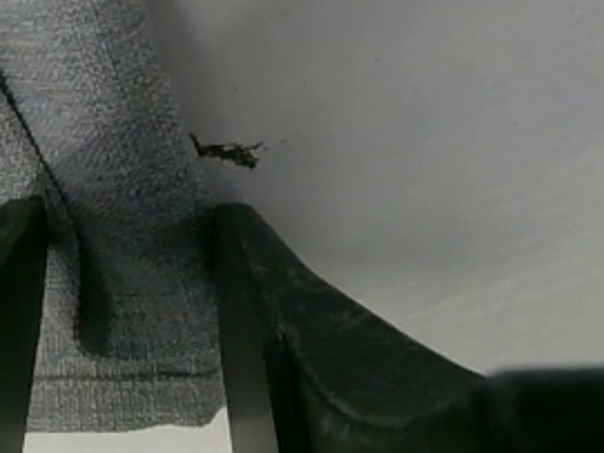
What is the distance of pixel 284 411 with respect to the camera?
7.8 centimetres

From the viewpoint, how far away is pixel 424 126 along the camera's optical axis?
138mm

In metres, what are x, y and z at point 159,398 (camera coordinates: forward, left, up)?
(0.165, 0.027, -0.032)

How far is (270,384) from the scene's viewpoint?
0.082 meters

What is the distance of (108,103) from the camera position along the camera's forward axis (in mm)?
131

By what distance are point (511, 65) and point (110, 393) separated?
0.093 m

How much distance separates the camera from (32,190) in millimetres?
144

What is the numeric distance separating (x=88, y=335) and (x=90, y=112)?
0.151 feet

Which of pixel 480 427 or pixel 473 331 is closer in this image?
pixel 480 427

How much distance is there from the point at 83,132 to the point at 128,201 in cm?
1.4

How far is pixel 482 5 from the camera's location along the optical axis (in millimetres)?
127

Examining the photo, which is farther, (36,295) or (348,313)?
(36,295)

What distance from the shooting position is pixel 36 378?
0.165 metres

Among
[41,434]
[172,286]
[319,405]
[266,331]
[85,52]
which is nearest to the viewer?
[319,405]

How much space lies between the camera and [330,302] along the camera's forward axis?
0.100m

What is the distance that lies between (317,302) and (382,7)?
0.164ft

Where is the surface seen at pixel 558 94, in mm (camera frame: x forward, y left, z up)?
(134, -37, 20)

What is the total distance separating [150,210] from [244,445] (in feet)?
0.154

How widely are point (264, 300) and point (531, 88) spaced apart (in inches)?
2.32

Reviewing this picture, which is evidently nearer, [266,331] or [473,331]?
[266,331]

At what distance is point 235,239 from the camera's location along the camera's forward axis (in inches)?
4.88

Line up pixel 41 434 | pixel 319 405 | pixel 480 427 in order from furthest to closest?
1. pixel 41 434
2. pixel 319 405
3. pixel 480 427

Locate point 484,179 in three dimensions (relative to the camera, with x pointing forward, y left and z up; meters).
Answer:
(0.143, -0.028, 0.008)
